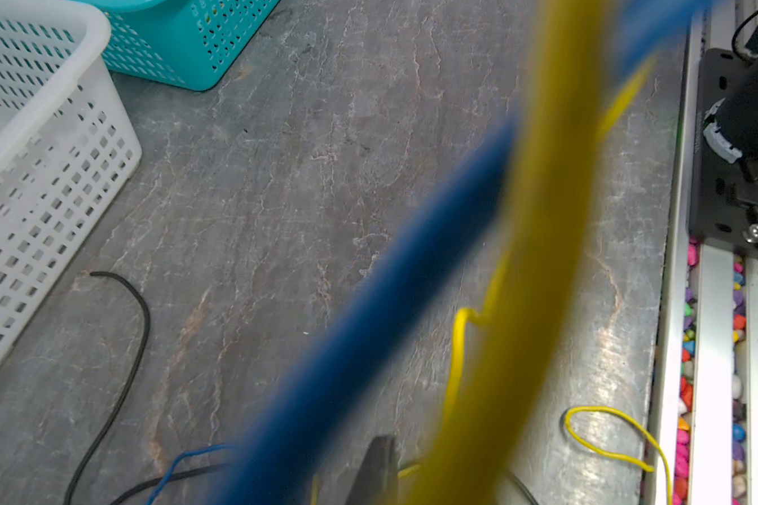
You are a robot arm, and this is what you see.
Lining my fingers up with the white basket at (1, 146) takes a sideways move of 21.6 cm to the left.
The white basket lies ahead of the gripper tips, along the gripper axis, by 14.3 cm.
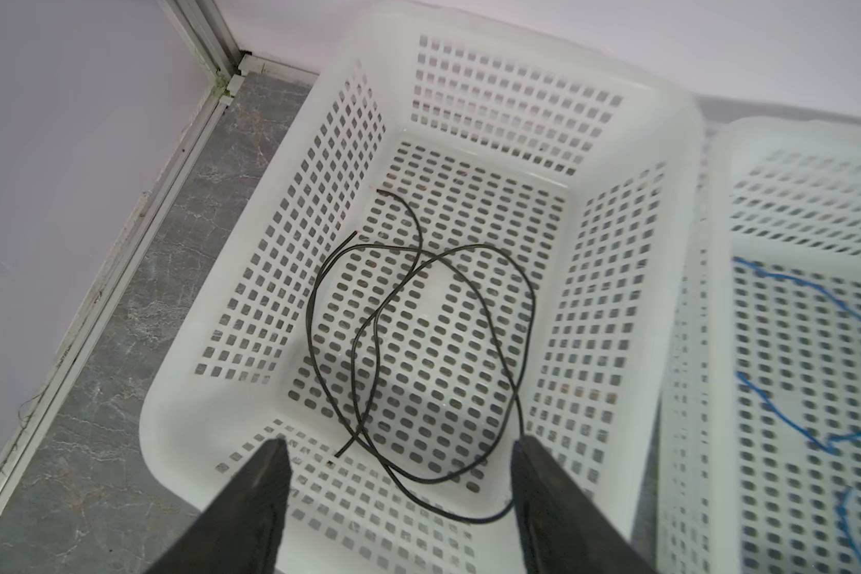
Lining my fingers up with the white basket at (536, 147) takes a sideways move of 13.4 cm to the right.
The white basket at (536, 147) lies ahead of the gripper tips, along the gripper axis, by 26.2 cm.
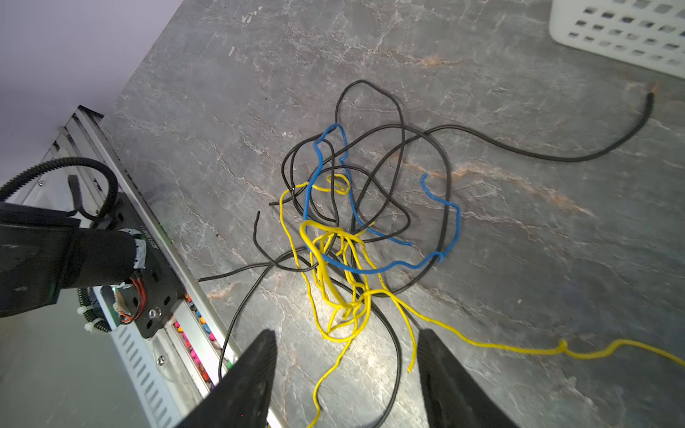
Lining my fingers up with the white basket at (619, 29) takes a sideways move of 18.8 cm to the right.
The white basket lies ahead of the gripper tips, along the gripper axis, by 13.3 cm.
